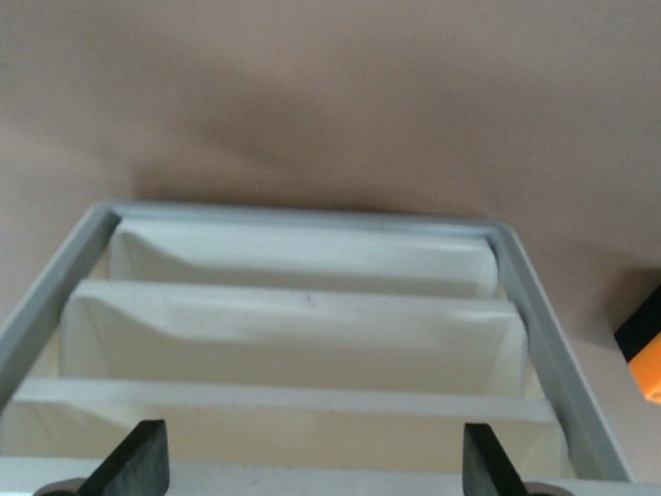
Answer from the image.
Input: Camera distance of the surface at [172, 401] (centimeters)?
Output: approximately 22.8 centimeters
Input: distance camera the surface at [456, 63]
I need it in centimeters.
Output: approximately 28.8 centimeters
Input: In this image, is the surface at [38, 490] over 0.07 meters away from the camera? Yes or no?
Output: yes
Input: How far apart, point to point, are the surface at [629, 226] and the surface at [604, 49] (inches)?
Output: approximately 5.1 inches
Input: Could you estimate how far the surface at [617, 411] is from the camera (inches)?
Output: approximately 18.1 inches
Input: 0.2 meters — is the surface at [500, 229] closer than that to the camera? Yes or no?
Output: no
